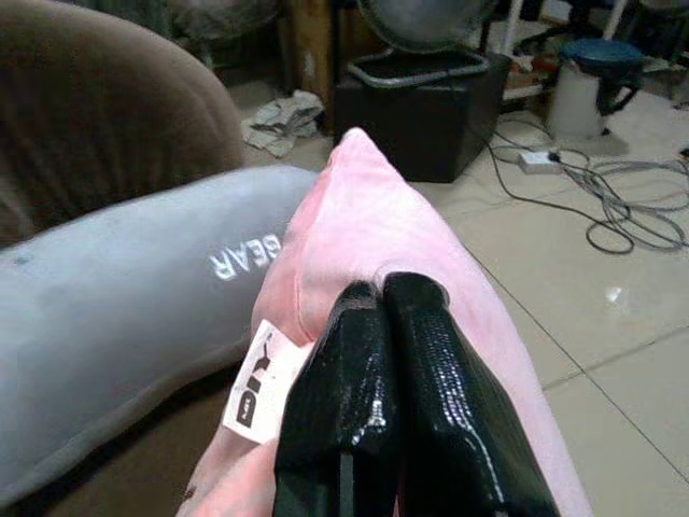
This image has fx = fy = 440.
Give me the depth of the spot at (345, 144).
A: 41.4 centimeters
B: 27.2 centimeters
B: 27.2 centimeters

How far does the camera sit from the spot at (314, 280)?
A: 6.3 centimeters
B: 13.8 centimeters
B: 13.8 centimeters

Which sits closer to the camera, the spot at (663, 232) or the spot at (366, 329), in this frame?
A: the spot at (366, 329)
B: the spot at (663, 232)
A: the spot at (366, 329)

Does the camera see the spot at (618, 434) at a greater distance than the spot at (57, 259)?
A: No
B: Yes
B: Yes

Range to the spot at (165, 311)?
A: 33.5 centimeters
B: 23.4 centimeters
A: 33.5 centimeters

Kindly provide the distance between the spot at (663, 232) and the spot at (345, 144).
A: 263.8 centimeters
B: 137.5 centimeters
B: 137.5 centimeters

